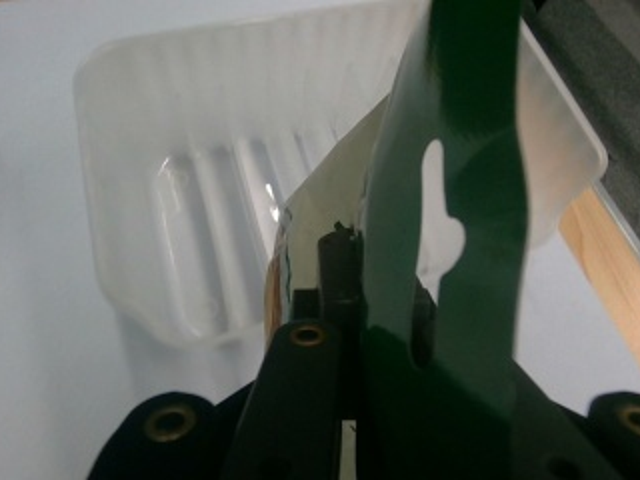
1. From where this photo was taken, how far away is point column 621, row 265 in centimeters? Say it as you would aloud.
thirty-one centimetres
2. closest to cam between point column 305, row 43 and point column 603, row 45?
point column 305, row 43
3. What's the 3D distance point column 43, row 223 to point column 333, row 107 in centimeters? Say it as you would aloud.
nineteen centimetres
